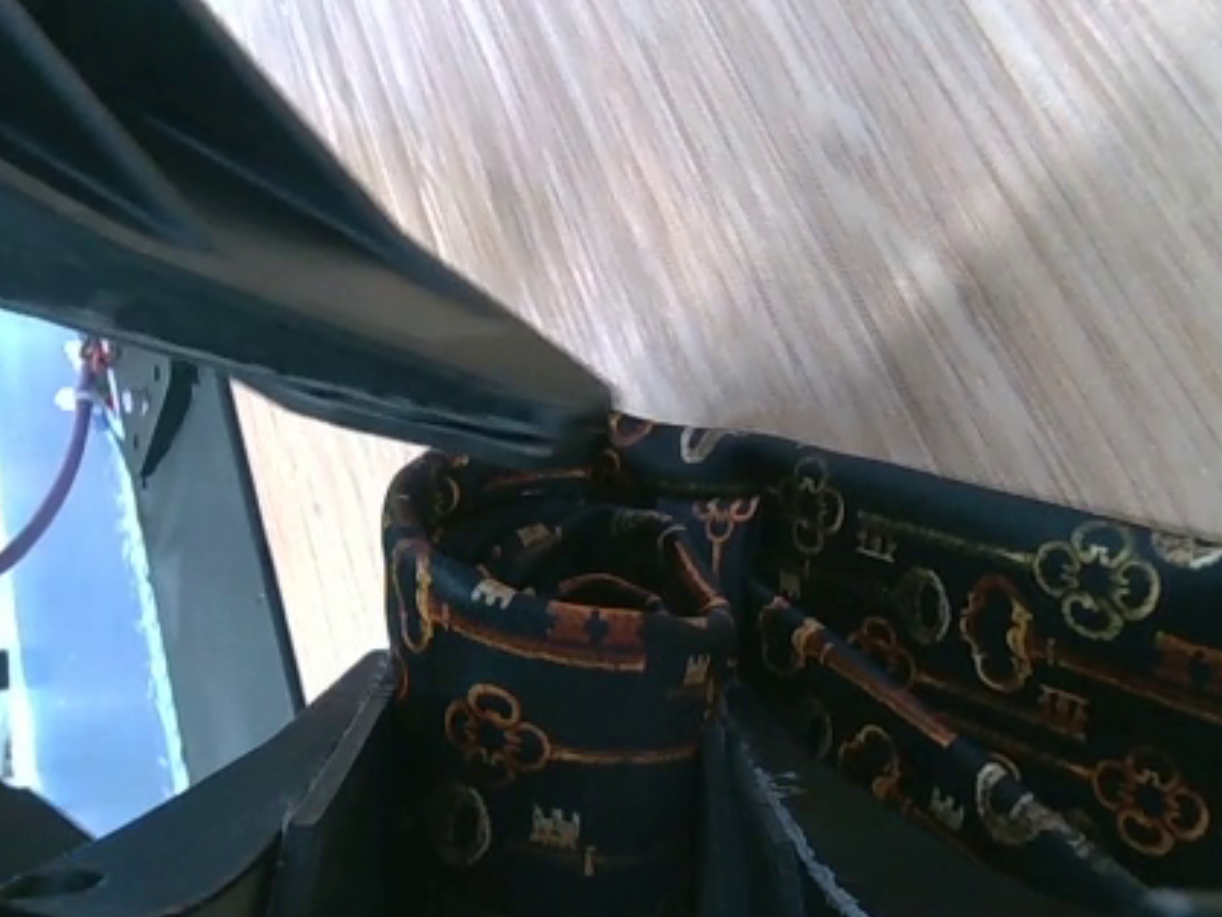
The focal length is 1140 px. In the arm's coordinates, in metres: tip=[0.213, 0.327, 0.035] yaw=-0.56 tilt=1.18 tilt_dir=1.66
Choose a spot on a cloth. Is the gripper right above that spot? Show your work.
Cloth: pixel (1115, 708)
Where the gripper would land: (696, 670)
Offset right in the image ~ 0.066 m
Offset up in the image ~ 0.005 m (measured parallel to the ground, though from here the point appears below the landing spot)
Image right, in the arm's axes = (cos(yaw), sin(yaw)) = (cos(-0.56), sin(-0.56)) = (0.847, -0.531)
Image up, in the arm's axes = (-sin(yaw), cos(yaw)) = (0.531, 0.847)
Move = offset right * image right + offset up * image up = 0.066 * (0.847, -0.531) + 0.005 * (0.531, 0.847) = (0.059, -0.031) m
Goal = tip + move = (0.213, 0.327) + (0.059, -0.031) = (0.272, 0.296) m
Distance to move = sqrt(0.059**2 + (-0.031)**2) = 0.067 m
Lined up (within 0.02 m)? 0.067 >= 0.02, so no
